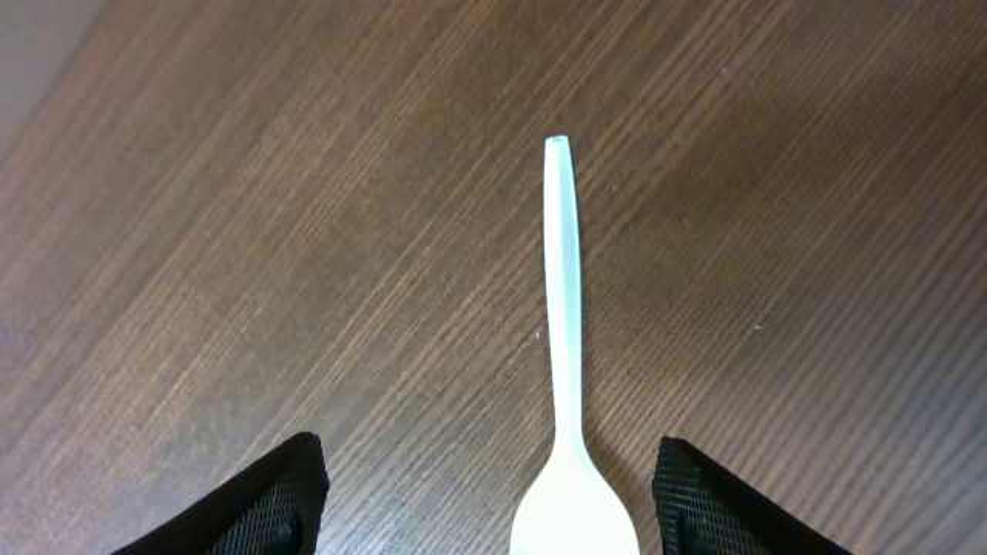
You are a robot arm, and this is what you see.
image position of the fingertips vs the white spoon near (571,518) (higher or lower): Higher.
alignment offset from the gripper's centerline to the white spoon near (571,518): Right: 2.4 cm, down: 5.6 cm.
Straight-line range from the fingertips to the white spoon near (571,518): 7.0 cm.
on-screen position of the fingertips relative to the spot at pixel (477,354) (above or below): Below.
